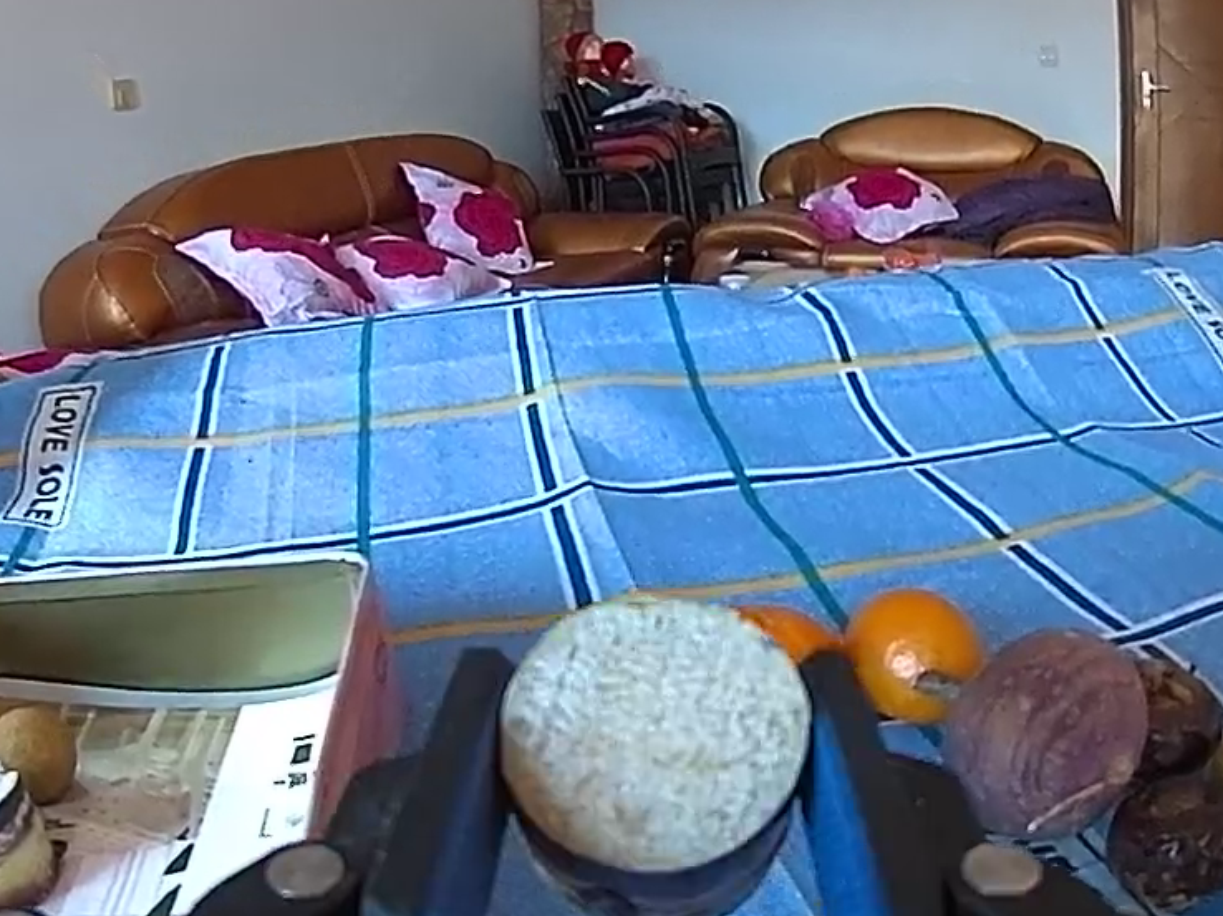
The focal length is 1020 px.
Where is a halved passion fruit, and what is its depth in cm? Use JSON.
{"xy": [653, 741], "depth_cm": 10.4}
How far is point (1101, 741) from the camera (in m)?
0.191
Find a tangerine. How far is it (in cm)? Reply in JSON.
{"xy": [910, 653], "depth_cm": 25.6}
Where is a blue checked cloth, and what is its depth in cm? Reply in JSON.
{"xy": [1015, 451], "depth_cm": 43.5}
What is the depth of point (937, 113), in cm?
383.5
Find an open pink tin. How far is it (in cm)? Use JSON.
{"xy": [285, 617], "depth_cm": 27.9}
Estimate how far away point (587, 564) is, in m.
0.357
